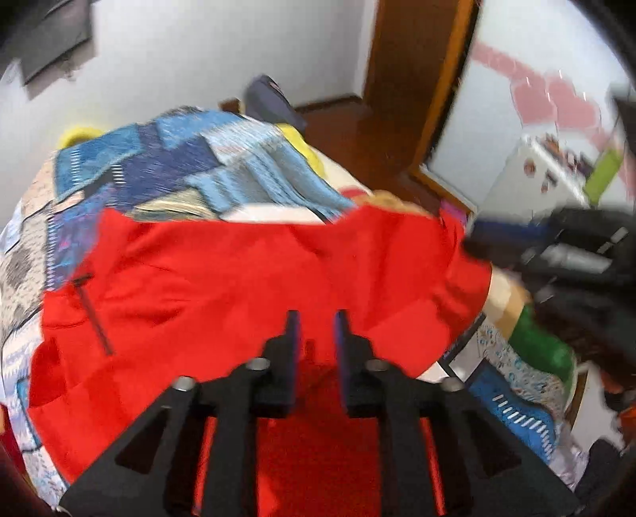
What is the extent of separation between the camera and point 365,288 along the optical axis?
22.0 centimetres

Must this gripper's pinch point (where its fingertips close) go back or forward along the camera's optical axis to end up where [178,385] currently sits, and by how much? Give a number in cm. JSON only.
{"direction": "back", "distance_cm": 6.7}

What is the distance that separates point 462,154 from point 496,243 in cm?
114.0

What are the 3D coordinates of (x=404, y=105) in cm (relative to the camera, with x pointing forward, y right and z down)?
(157.3, 67.4, -118.1)

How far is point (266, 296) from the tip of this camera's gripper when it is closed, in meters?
0.101

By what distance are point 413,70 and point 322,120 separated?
0.826 metres

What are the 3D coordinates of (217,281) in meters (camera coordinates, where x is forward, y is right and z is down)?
(0.224, -0.099, 0.025)

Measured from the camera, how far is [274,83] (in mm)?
1212

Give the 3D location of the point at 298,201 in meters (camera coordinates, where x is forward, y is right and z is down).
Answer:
(0.344, -0.029, -0.077)

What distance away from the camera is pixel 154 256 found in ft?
0.734

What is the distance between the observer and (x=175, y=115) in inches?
18.49

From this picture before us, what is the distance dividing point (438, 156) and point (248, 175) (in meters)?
1.108

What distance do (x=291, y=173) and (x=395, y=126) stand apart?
1.773 metres

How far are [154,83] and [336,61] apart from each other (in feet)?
4.551

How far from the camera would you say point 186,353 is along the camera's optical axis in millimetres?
179

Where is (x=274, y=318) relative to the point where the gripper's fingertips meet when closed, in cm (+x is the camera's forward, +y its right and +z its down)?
(7.6, -3.9, 2.0)

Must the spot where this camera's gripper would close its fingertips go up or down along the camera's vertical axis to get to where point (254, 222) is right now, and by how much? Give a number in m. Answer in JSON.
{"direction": "up", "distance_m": 0.073}

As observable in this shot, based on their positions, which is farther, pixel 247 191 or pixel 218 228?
pixel 247 191

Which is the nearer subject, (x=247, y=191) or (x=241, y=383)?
(x=241, y=383)

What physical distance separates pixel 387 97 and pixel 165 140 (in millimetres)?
1847

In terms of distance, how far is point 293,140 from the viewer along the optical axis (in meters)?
0.414

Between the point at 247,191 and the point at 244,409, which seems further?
the point at 247,191

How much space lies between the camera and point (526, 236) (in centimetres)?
11.1

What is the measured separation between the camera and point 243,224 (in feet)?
0.838

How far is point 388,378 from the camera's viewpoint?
7.1 centimetres

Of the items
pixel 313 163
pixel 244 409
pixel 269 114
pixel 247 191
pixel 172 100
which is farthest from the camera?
pixel 269 114

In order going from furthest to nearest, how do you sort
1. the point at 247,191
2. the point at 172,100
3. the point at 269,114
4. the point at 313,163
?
the point at 269,114
the point at 172,100
the point at 313,163
the point at 247,191
